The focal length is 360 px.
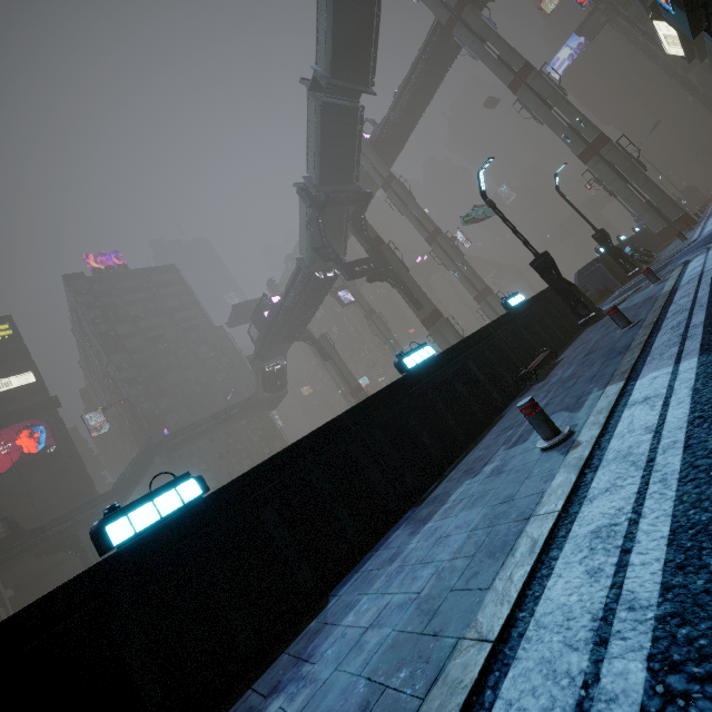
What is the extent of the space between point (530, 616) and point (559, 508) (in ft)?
3.41

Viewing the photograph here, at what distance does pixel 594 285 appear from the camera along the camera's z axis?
1894 cm

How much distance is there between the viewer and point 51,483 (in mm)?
45281

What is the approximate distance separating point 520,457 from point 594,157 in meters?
35.0

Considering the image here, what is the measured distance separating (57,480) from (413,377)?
5680 centimetres

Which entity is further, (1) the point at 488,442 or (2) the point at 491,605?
(1) the point at 488,442

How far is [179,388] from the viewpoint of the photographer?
5666 cm

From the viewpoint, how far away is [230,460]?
5456 centimetres

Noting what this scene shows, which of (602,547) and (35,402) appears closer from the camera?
(602,547)

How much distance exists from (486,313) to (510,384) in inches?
1314

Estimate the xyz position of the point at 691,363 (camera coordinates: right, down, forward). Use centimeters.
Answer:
(368, 8, 391)

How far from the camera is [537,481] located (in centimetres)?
373

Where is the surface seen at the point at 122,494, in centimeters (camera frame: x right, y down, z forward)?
(-2559, 1521, 3909)

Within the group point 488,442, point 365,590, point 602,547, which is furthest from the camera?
point 488,442

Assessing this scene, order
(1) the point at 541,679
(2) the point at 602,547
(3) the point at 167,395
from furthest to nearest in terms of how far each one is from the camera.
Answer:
(3) the point at 167,395 → (2) the point at 602,547 → (1) the point at 541,679

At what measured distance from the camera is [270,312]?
133 feet

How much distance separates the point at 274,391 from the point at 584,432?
47973 millimetres

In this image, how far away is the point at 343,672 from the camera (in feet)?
9.36

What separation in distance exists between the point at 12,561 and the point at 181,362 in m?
32.8

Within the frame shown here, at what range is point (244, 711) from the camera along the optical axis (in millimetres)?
3346

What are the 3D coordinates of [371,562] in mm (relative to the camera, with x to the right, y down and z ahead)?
(204, 2808, 4844)

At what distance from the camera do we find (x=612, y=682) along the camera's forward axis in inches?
58.3

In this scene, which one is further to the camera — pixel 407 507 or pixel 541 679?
pixel 407 507
